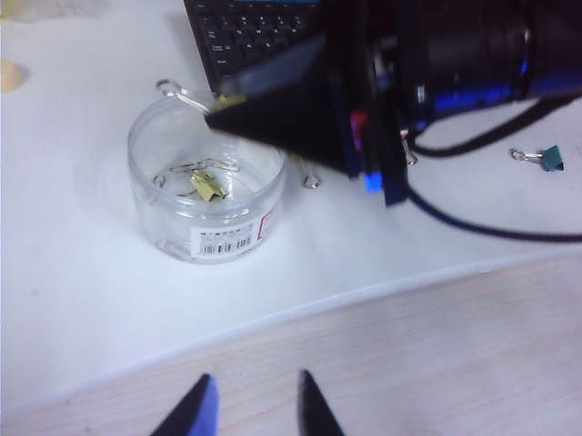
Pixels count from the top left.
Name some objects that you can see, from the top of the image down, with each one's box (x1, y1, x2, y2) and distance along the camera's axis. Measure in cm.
1. clear plastic container: [128, 96, 285, 263], 30.6 cm
2. teal binder clip: [510, 145, 565, 172], 41.3 cm

